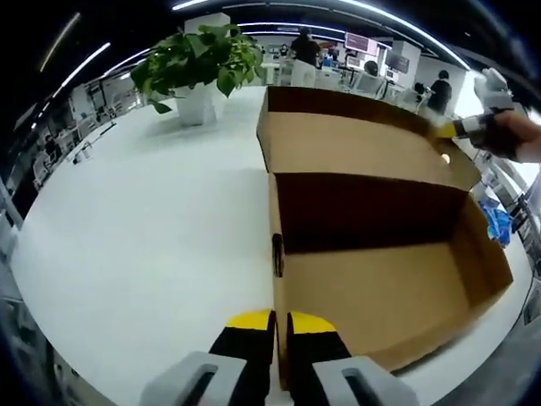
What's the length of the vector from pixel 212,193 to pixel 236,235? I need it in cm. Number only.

8.8

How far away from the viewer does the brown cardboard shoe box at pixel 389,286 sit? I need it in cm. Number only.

15.9

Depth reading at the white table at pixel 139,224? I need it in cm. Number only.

23.3

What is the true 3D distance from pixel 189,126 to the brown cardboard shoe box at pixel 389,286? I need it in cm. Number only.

57.8

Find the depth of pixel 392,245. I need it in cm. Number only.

19.3

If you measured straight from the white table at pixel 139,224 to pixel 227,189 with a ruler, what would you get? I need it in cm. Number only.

14.9

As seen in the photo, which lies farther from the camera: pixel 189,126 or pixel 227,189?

pixel 189,126

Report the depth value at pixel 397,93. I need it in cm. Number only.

213.5

